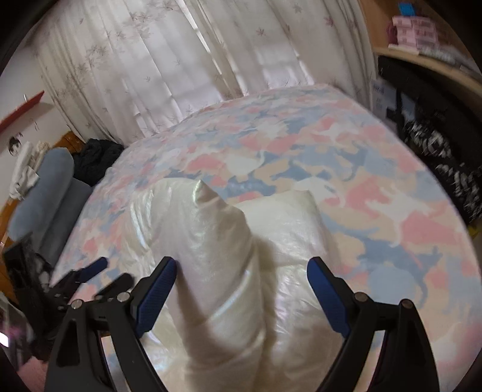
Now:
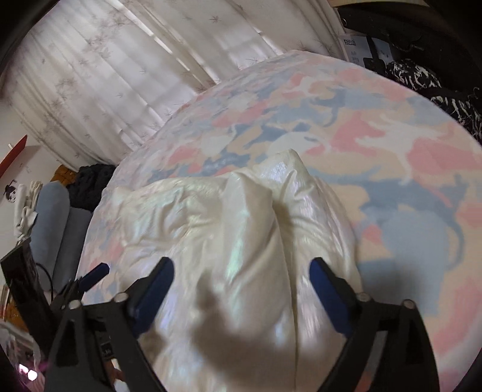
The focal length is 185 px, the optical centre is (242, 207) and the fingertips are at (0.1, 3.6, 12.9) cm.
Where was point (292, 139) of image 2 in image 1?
[314, 184]
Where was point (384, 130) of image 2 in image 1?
[390, 198]
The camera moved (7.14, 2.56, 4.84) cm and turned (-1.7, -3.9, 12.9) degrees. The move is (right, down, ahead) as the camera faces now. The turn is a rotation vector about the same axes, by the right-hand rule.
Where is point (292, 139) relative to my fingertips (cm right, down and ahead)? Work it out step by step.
In image 1: (314, 184)
Lens distortion: too large to triangulate
Depth ≈ 29.8 cm
Right of the camera ≈ 8.7 cm
Down from the camera ≈ -11.8 cm
From the fingertips = (right, down, depth) − fingertips = (8.7, -11.8, 29.8) − (0.1, 3.6, 12.9) = (8.6, -15.4, 16.9) cm
Would closing now pinch that exact spot? no
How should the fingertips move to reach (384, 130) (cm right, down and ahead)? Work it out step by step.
In image 1: (390, 198)
Lens distortion: too large to triangulate
Depth ≈ 19.4 cm
Right of the camera ≈ 21.0 cm
Down from the camera ≈ -11.3 cm
From the fingertips = (right, down, depth) − fingertips = (21.0, -11.3, 19.4) − (0.1, 3.6, 12.9) = (20.9, -14.9, 6.5) cm
Would closing now pinch that exact spot? no
